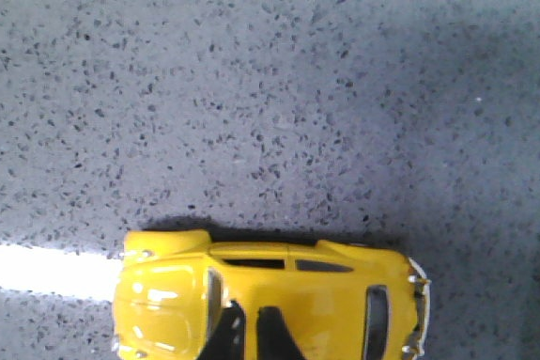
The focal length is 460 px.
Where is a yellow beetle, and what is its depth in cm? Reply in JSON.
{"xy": [353, 301], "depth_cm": 14.3}
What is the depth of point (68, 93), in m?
0.174
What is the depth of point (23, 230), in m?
0.176
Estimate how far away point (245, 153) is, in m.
0.174
